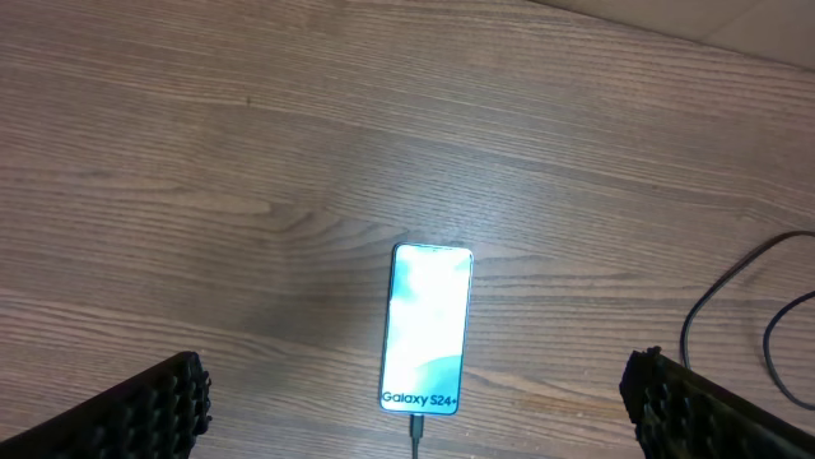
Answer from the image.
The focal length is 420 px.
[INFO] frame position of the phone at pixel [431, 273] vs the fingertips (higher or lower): higher
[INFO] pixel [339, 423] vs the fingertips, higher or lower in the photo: lower
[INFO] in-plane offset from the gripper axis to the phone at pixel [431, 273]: 2.0cm right; 13.7cm down
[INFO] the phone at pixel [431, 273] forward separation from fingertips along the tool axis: 26.4cm
